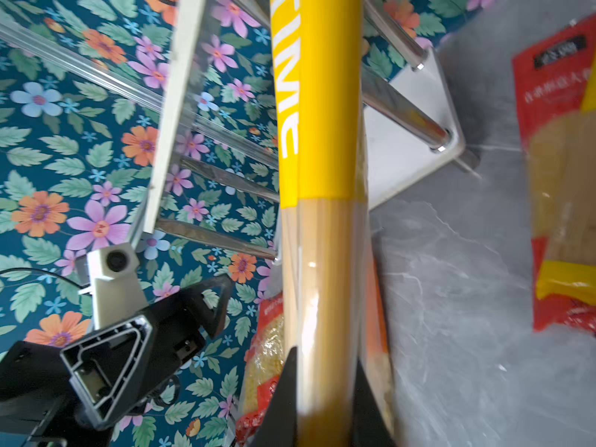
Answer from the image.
> From the camera, how far is the surface at (202, 373)? Roughly is fine.
0.77m
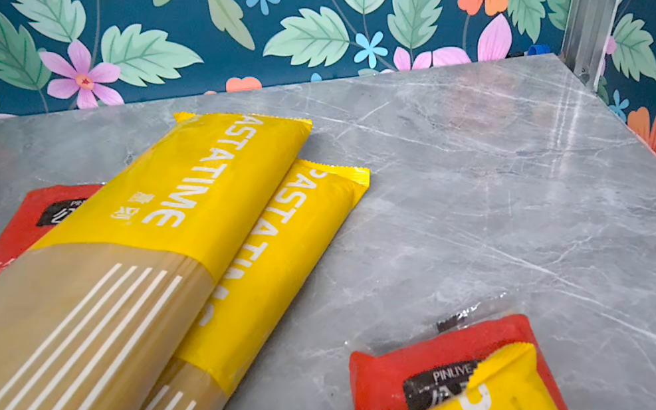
> From the camera, how far is the surface at (400, 8)? Roughly is fine.
0.43m
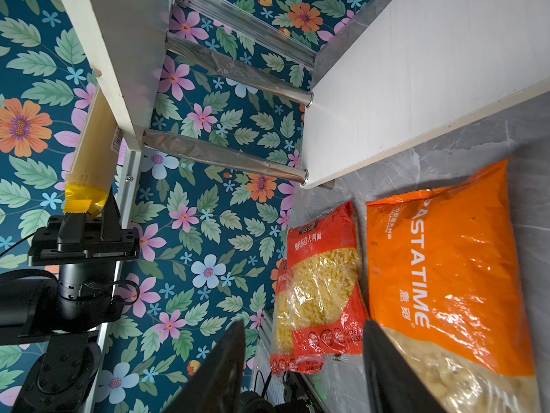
> From the camera, how far is the surface at (489, 99)? Roughly is fine.
0.17m
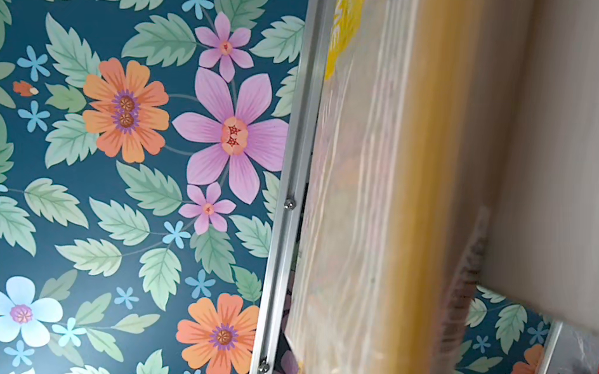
> From the camera, how far is the surface at (68, 203)? Roughly is fine.
0.56m
